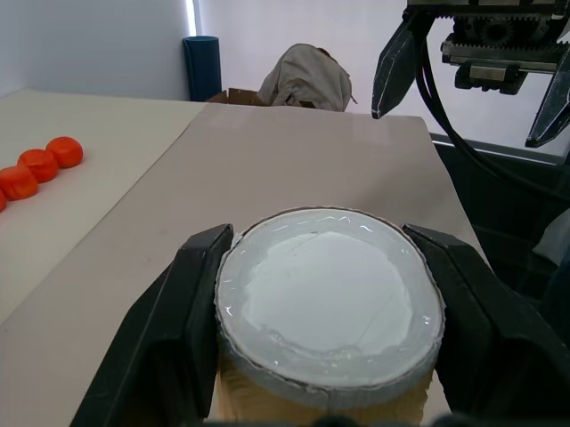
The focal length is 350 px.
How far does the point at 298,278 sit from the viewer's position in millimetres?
76

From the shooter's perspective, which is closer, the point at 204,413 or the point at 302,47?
the point at 204,413

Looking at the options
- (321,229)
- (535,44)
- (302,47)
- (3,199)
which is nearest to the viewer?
(321,229)

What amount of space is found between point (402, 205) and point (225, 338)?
368 mm

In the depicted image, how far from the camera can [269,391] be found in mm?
61

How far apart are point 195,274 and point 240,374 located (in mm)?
21

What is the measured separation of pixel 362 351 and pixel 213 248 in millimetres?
38

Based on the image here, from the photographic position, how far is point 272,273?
77 millimetres

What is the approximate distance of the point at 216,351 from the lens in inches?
2.77

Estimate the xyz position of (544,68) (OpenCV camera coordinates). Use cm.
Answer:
(13.3, -7.6, 17.9)

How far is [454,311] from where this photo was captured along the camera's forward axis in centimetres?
6.7

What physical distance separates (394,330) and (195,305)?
0.037 m

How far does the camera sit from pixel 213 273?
7.5cm

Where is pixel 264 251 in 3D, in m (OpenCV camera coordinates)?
(-0.005, 0.009, 0.081)

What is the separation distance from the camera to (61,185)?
410mm

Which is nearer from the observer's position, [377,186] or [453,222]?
[453,222]

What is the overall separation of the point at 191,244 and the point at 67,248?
0.304 m

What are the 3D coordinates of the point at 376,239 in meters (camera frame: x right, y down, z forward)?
(0.021, 0.006, 0.084)

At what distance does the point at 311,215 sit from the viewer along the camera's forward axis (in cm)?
9.1

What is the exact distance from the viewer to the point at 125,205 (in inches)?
15.16

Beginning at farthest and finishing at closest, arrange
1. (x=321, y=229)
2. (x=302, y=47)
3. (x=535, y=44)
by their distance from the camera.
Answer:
1. (x=302, y=47)
2. (x=535, y=44)
3. (x=321, y=229)

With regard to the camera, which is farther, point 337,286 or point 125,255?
point 125,255
